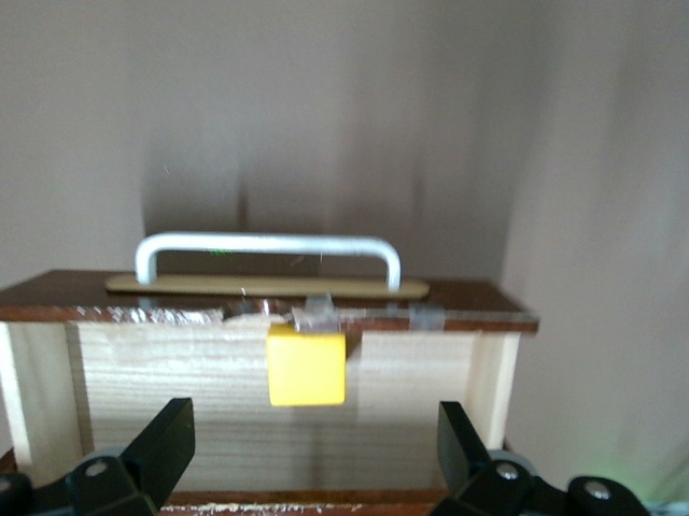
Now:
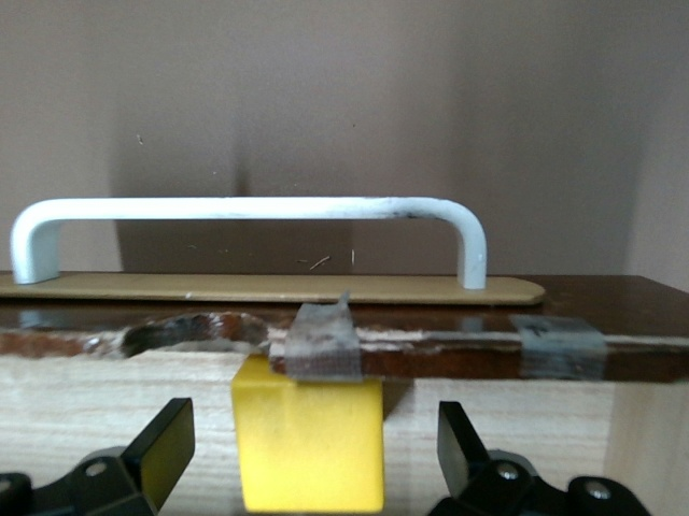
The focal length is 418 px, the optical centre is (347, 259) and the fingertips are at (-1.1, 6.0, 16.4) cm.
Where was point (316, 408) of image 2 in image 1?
[311, 349]
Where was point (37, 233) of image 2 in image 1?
[153, 255]
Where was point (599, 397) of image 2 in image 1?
[464, 346]
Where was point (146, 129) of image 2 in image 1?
[171, 162]
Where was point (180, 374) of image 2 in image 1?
[219, 335]
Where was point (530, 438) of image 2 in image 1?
[427, 371]
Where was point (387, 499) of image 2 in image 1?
[345, 401]
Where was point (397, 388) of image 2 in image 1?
[353, 343]
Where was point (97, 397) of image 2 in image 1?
[164, 350]
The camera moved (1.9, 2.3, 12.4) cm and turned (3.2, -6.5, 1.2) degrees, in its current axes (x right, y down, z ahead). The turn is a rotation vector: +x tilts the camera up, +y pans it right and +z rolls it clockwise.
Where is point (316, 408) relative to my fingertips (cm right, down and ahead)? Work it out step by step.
In image 1: (311, 349)
Lens distortion: small
Corrected for the turn = (311, 349) rotated by (-3.2, 6.5, -1.2) degrees = (361, 374)
Disparity in x = 361 - 316 = 45 px
Pixels from centre = 361 - 347 = 14 px
Depth = (focal length * move right - pixels from centre * move ahead) / disparity = (418 * 1.9 - 14 * 12.4) / 45 = (794.2 - 173.6) / 45 = 620.6 / 45 = 13.8 cm
Right of the camera = (x - centre x) * depth / focal length = (316 - 347) * 13.8 / 418 = -1.0 cm
Down from the camera = (y - centre y) * depth / focal length = (408 - 259) * 13.8 / 418 = 4.9 cm
Offset = (right, down, depth) - fingertips = (-1.0, 4.9, 13.8) - (-1.1, 6.0, 16.4) = (0.1, -1.1, -2.6) cm
Between the fingers? maybe
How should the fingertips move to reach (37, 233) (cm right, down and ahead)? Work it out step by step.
In image 1: (153, 255)
Lens distortion: small
Corrected for the turn = (153, 255) rotated by (-3.2, 6.5, -1.2) degrees = (208, 281)
Disparity in x = 208 - 37 = 171 px
Pixels from centre = 208 - 347 = -139 px
Depth = (focal length * move right - pixels from centre * move ahead) / disparity = (418 * 1.9 - (-139) * 12.4) / 171 = (794.2 - (-1723.6)) / 171 = 2517.8 / 171 = 14.7 cm
Right of the camera = (x - centre x) * depth / focal length = (37 - 347) * 14.7 / 418 = -10.9 cm
Down from the camera = (y - centre y) * depth / focal length = (233 - 259) * 14.7 / 418 = -0.9 cm
Offset = (right, down, depth) - fingertips = (-10.9, -0.9, 14.7) - (-1.1, 6.0, 16.4) = (-9.8, -6.9, -1.7) cm
Between the fingers? no
